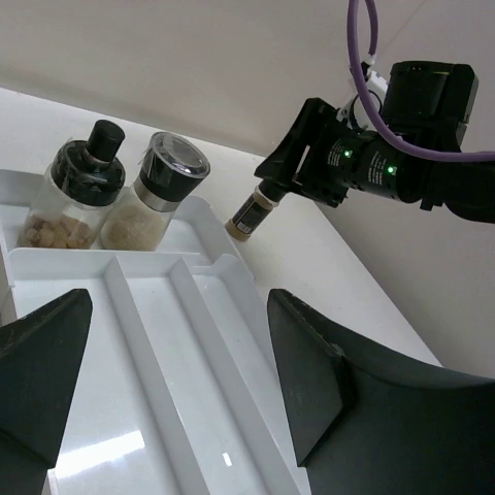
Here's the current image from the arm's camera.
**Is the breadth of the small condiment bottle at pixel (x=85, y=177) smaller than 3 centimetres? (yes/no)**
no

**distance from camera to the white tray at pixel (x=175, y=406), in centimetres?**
30.9 centimetres

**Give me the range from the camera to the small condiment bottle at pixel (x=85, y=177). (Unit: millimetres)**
311 millimetres

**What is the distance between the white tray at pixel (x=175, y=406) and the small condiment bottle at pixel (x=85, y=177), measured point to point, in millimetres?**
190 millimetres

